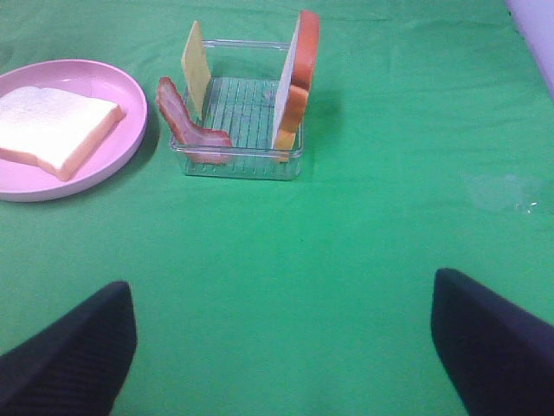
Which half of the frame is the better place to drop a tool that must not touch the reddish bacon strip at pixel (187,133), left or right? Right.
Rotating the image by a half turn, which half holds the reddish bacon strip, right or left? Right.
